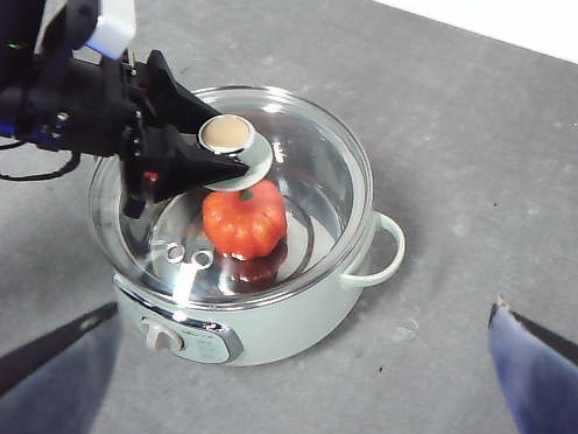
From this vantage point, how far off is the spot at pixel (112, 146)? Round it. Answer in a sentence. It's 37cm away.
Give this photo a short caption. Robot gripper at a glass-lidded pot
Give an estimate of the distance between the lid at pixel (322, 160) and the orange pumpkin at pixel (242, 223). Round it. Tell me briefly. Roughly 11cm.
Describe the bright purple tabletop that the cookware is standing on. The surface under the cookware is grey, not bright purple.
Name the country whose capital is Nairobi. Kenya
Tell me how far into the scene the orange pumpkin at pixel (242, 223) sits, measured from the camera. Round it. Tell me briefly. Around 46cm.
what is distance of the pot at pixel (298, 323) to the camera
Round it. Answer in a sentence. The depth is 43cm.
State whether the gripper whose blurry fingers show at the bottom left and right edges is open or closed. Open
